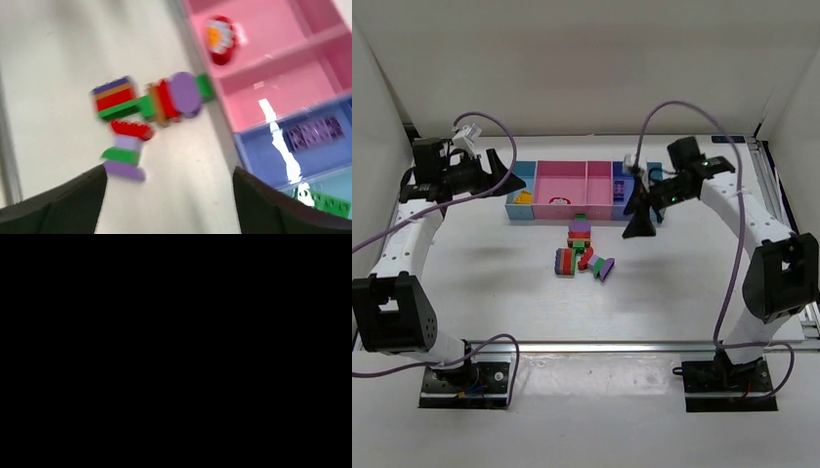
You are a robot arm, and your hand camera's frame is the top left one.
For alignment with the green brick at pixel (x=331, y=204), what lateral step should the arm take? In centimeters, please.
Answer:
Right: 19.6 cm.
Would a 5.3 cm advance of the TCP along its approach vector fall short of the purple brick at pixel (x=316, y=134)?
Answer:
Yes.
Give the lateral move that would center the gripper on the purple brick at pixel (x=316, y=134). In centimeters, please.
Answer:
Right: 18.3 cm.
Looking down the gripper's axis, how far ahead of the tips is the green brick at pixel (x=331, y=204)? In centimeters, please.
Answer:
5.6 cm.
